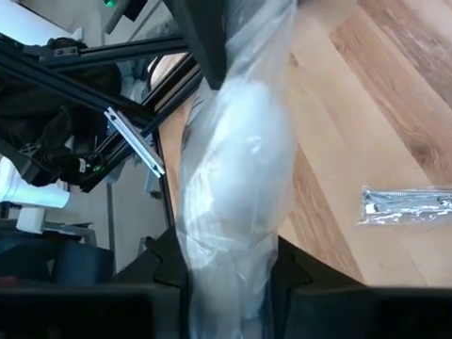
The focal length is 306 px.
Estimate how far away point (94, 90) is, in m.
0.508
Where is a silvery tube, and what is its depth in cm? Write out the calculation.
Pixel: (416, 203)
Endpoints: (421, 188), (422, 221)
Span in the image = sqrt((422 - 421)**2 + (221 - 188)**2) = 33 px
Physical span ~ 2.8 cm
Distance from the camera = focal length * physical span / span in the image = 306 * 2.8 / 33 = 26.0 cm
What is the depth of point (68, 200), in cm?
295.3
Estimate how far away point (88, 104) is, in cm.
52.3
